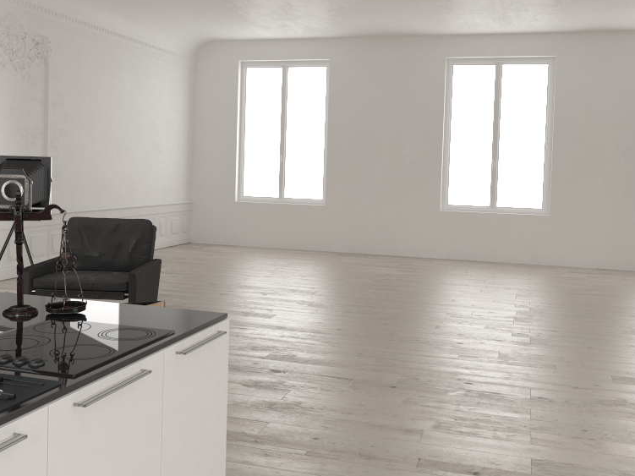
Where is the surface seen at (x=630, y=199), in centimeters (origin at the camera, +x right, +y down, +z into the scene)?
(501, -63, 1212)

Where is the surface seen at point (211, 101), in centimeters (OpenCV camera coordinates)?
(-199, -258, 1391)

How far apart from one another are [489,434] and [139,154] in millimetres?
9057

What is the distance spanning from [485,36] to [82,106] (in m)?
6.67

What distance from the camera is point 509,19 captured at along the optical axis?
36.9ft

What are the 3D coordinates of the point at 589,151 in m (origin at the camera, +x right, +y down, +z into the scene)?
(4.41, -1.40, 12.21)

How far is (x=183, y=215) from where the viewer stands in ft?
45.5

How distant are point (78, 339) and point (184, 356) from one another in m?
0.38

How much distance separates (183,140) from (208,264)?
3381 mm

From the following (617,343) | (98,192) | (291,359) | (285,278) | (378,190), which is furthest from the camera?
(378,190)

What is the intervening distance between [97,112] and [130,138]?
3.39ft

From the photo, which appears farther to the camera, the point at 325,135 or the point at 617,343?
the point at 325,135

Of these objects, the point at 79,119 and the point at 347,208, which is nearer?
the point at 79,119

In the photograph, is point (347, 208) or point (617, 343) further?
point (347, 208)

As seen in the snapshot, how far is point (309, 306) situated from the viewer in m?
8.10

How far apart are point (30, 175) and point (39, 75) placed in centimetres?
325

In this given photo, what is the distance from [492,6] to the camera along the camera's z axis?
10345mm

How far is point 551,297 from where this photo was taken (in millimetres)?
9285

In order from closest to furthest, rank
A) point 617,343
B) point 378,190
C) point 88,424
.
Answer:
1. point 88,424
2. point 617,343
3. point 378,190

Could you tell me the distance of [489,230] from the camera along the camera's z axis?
41.8ft

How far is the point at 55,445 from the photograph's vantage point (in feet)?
6.40

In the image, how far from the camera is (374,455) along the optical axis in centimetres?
398

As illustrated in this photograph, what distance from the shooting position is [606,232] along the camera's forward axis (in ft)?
40.2
